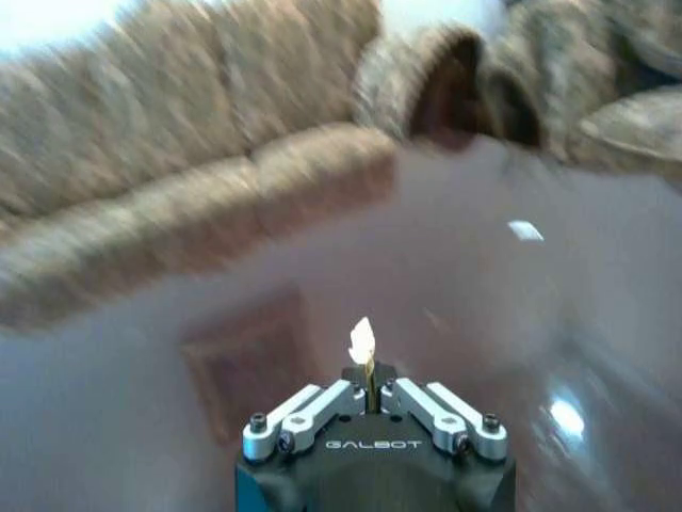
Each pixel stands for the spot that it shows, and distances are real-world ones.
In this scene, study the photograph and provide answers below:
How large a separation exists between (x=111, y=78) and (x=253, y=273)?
147.0 centimetres

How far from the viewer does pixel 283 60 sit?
5.128 feet

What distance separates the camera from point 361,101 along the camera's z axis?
1.536m

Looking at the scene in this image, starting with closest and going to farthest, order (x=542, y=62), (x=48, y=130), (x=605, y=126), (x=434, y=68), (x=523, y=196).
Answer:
(x=523, y=196) < (x=605, y=126) < (x=542, y=62) < (x=434, y=68) < (x=48, y=130)

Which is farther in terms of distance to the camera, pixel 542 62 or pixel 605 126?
pixel 542 62

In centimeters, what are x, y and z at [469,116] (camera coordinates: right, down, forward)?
(45.5, -39.2, 124.6)

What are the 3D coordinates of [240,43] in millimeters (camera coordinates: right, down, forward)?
(-459, -728, 1535)

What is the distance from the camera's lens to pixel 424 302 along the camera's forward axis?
1.036 feet

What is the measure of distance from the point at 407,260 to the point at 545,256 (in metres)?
0.132

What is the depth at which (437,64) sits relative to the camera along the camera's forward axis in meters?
1.155

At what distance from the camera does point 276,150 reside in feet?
4.712

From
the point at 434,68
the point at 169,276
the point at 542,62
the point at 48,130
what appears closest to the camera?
the point at 169,276

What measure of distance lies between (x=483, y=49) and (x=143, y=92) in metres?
1.373

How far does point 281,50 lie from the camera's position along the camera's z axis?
1.557m

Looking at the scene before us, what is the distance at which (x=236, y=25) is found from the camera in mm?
1526

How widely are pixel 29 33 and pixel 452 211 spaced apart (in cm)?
207.6

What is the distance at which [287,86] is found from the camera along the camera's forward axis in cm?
157.8

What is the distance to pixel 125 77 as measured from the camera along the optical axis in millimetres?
1470

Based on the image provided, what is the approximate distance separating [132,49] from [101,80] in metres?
0.164

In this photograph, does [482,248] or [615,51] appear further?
[615,51]

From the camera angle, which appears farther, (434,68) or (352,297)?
(434,68)

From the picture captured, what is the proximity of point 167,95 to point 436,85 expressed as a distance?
3.727ft

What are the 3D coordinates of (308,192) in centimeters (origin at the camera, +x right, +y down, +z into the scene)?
(-6.7, -10.0, 66.7)
